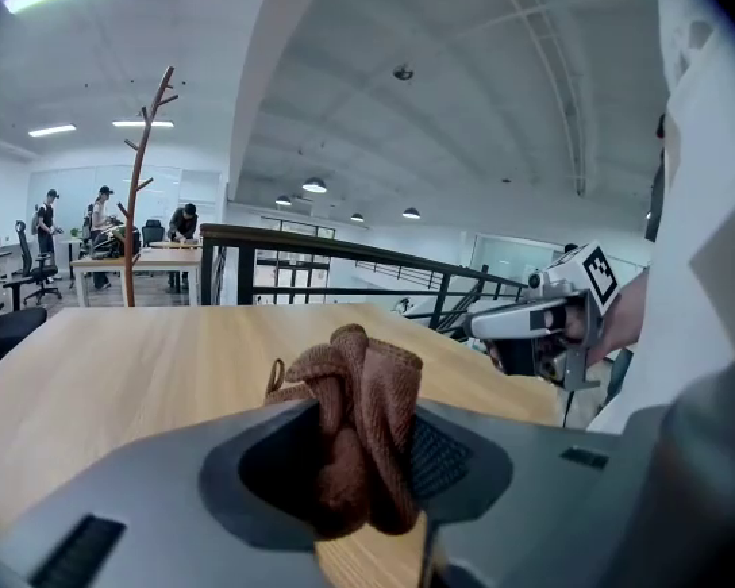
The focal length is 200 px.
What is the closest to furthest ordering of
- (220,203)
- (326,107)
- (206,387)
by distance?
(206,387)
(326,107)
(220,203)

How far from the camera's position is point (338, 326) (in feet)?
1.984

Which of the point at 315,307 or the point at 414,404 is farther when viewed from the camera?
the point at 315,307

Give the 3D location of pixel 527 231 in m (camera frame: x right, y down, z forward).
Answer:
(4.030, -1.550, 4.323)

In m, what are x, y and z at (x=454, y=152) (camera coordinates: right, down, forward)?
(1.858, -2.955, 3.616)

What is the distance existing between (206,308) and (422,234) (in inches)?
263.68

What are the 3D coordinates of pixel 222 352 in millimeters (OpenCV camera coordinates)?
(-289, 117, 342)

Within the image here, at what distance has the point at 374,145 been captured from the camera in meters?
3.819

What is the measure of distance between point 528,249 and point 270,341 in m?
6.276

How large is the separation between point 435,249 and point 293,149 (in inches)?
193.96

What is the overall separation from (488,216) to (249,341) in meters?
6.057

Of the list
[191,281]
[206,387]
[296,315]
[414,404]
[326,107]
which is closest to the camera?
[414,404]

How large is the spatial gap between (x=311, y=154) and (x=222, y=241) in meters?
4.743

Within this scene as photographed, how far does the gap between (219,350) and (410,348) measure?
1.537 feet

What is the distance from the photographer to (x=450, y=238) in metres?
6.089

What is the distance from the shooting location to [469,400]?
355mm

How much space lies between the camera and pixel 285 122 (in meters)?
3.092

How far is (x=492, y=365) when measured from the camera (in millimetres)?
529

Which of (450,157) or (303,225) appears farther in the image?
(303,225)

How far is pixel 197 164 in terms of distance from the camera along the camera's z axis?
3.201 meters

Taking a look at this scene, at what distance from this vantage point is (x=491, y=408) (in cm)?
33.4

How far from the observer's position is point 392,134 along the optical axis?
3.429 metres

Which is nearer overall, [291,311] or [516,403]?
[516,403]
